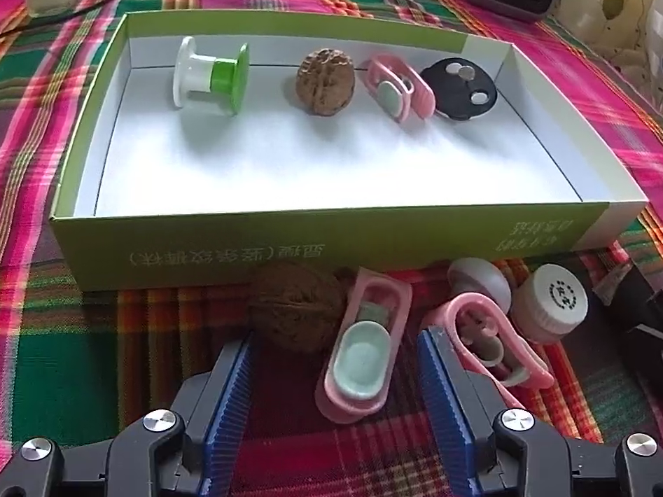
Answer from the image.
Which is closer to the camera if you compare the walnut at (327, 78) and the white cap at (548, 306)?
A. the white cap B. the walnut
A.
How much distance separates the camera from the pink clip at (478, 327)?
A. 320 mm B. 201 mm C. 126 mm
C.
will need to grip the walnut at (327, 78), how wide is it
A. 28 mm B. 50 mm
A.
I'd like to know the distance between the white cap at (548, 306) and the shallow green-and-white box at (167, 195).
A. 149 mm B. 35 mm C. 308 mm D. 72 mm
A.
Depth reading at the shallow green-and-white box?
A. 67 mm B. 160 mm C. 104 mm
B.
